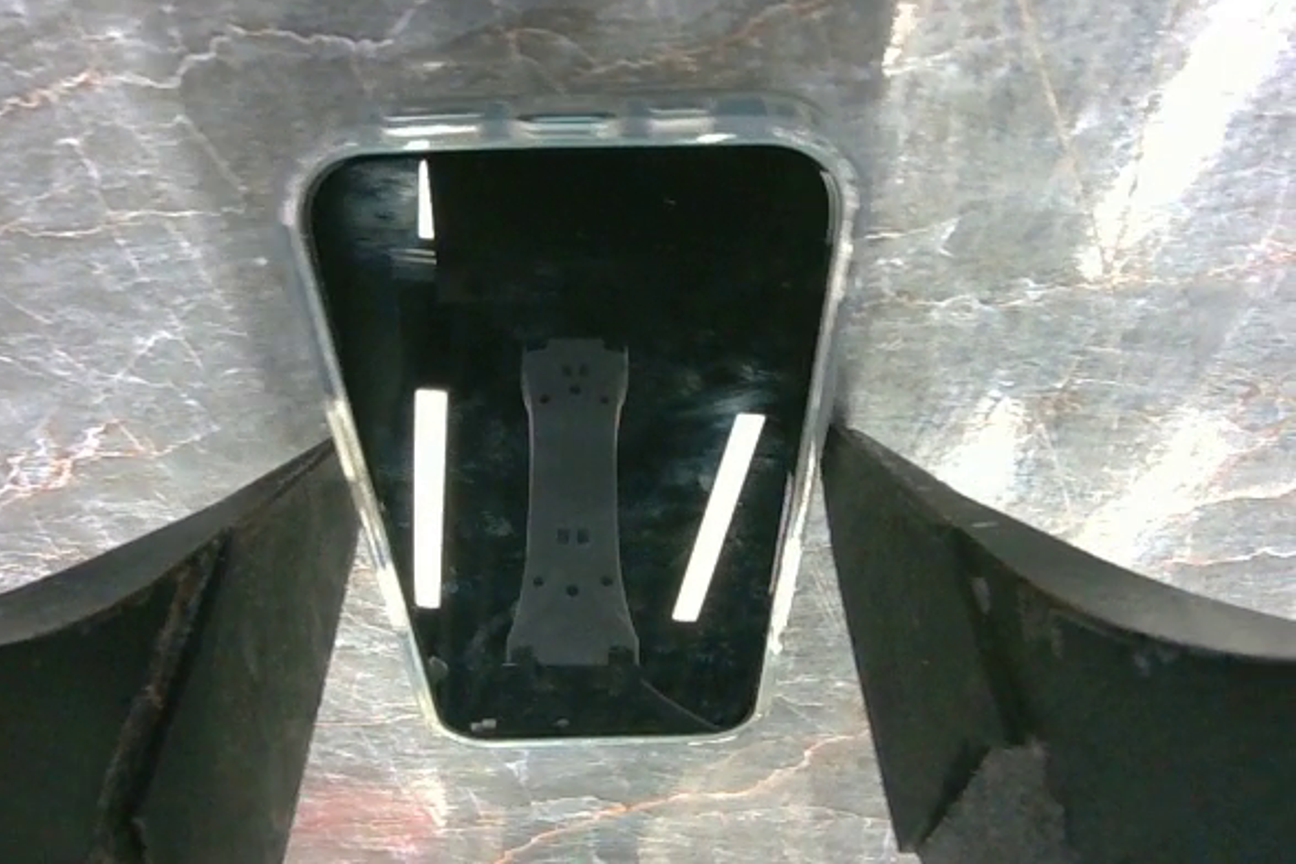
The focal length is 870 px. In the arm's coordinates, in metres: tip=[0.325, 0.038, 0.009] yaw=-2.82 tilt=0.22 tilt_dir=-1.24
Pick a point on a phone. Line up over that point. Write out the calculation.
Phone: pixel (574, 300)
Where the gripper would land: (594, 445)
Gap right in the image ≈ -0.001 m
Gap up in the image ≈ 0.034 m
Image right, in the arm's axes = (cos(yaw), sin(yaw)) = (cos(-2.82), sin(-2.82)) = (-0.949, -0.316)
Image up, in the arm's axes = (-sin(yaw), cos(yaw)) = (0.316, -0.949)
Move = gap right × image right + gap up × image up = -0.001 × (-0.949, -0.316) + 0.034 × (0.316, -0.949) = (0.012, -0.032) m
New position = tip + move = (0.325, 0.038) + (0.012, -0.032) = (0.337, 0.006) m
Length of the move = √(0.012² + (-0.032)²) = 0.034 m
Lined up to begin with (within 0.02 m)? 0.034 ≥ 0.02, so no
